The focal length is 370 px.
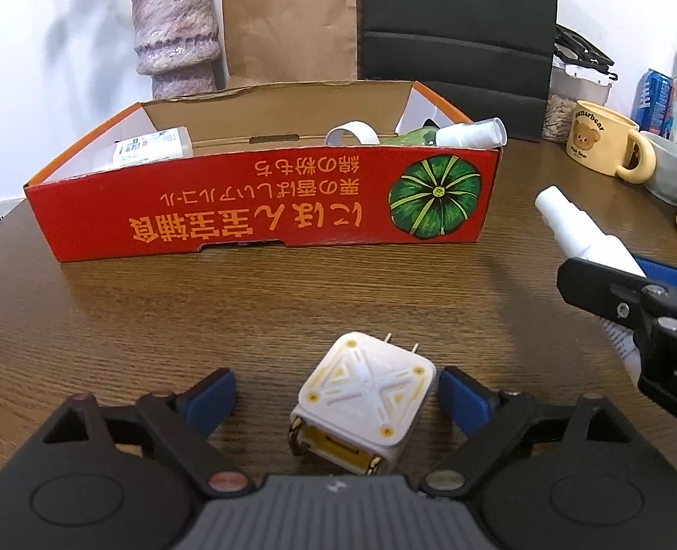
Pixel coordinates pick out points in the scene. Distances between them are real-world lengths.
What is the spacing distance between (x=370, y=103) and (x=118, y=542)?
16.92 inches

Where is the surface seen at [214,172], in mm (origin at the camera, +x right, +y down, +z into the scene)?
(-72, -59, 201)

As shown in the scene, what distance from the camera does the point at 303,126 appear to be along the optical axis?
40.6 cm

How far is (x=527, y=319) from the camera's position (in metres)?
0.191

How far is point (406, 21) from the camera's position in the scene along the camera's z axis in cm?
38.1

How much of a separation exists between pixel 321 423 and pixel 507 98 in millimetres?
478

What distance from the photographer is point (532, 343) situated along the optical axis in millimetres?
179

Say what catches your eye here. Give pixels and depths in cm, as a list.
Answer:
- white cube charger (365, 396): 11.9 cm
- brown paper bag (289, 16): 42.4 cm
- tape roll (354, 129): 30.5 cm
- bear mug (602, 142): 35.7 cm
- flower vase (175, 33): 39.6 cm
- green spray bottle (446, 136): 21.0 cm

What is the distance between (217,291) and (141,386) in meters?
0.074

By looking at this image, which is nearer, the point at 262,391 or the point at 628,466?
the point at 628,466

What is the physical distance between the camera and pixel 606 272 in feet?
0.358

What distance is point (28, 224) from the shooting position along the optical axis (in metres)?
0.296

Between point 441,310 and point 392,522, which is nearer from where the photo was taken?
point 392,522

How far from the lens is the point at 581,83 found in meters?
0.385

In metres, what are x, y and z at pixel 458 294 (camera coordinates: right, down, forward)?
(0.070, 0.011, 0.209)

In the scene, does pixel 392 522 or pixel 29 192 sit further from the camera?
pixel 29 192

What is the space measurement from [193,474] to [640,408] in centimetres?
20.7

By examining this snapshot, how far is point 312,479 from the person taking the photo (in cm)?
6.0
